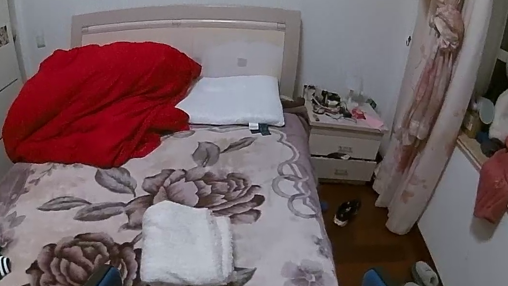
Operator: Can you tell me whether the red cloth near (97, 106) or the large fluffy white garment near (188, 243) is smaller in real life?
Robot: large fluffy white garment
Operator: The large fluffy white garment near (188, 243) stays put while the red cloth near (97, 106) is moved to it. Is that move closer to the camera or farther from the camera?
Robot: closer
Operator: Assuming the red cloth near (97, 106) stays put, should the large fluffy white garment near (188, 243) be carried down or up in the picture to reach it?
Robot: up
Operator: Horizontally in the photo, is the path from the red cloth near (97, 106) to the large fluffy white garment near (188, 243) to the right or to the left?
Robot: right
